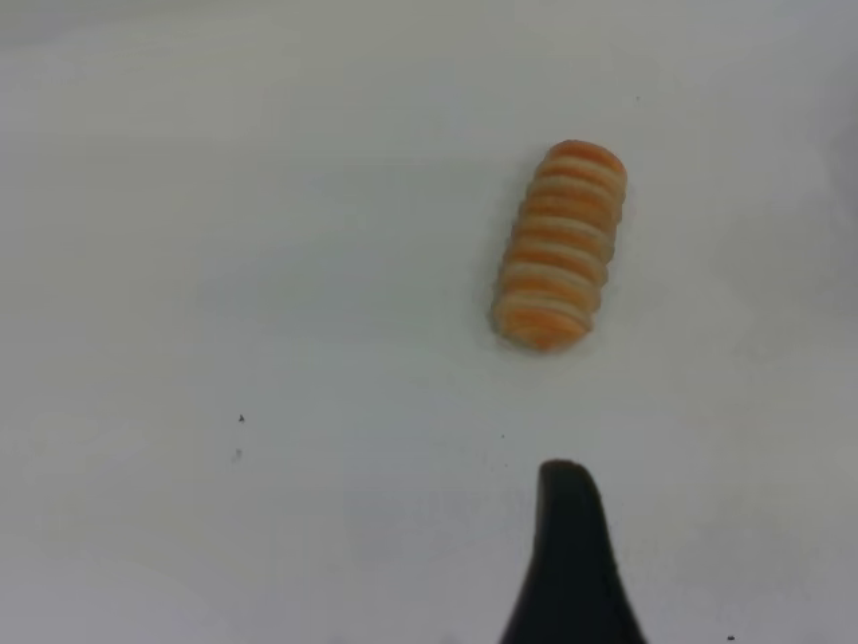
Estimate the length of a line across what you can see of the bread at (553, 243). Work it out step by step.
Actual size ≈ 6.2 cm
Edges: (512, 233), (608, 258)
Size in the image = sqrt((608 - 512)^2 + (258 - 233)^2) = 99 px
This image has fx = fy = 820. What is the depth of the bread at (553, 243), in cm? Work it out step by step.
Distance from the camera = focal length * actual size / size in the image = 820 * 6.2 / 99 = 51.4 cm
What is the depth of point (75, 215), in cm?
53.0
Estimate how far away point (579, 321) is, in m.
0.487
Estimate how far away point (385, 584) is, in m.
0.451
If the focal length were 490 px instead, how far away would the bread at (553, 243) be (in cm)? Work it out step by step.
Distance from the camera = focal length * actual size / size in the image = 490 * 6.2 / 99 = 30.7 cm
